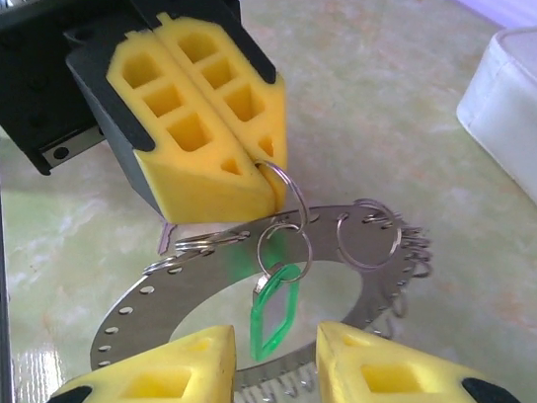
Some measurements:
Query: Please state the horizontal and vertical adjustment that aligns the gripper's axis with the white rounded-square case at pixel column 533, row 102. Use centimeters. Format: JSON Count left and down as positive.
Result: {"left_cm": -23.7, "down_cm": -0.1}
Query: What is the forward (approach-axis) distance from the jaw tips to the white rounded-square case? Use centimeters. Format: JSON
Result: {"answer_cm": 27.8}
